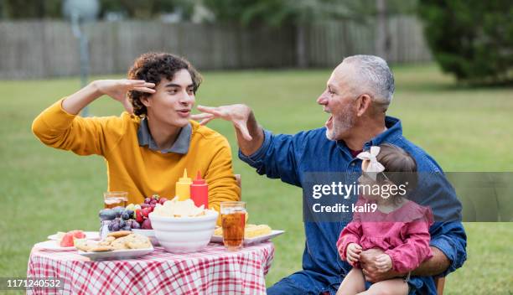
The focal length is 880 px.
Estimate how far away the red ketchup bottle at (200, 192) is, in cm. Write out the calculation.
Opposite edges: (199, 171), (199, 206)
Actual span ≈ 16.6 cm
Apparent span = 206 - 171 = 35 px
Depth = focal length * actual span / apparent span = 880 * 16.6 / 35 = 417.4 cm
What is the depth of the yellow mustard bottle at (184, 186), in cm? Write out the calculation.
Opposite edges: (185, 168), (181, 200)
Actual span ≈ 15.5 cm
Apparent span = sqrt((185 - 181)^2 + (200 - 168)^2) = 32 px
Depth = focal length * actual span / apparent span = 880 * 15.5 / 32 = 426.2 cm
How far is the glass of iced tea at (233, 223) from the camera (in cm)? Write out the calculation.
Opposite edges: (233, 201), (233, 250)
Actual span ≈ 22.3 cm
Apparent span = 250 - 201 = 49 px
Depth = focal length * actual span / apparent span = 880 * 22.3 / 49 = 400.5 cm
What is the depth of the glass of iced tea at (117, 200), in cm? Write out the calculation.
Opposite edges: (103, 200), (128, 200)
Actual span ≈ 12.0 cm
Apparent span = 128 - 103 = 25 px
Depth = focal length * actual span / apparent span = 880 * 12.0 / 25 = 422.4 cm
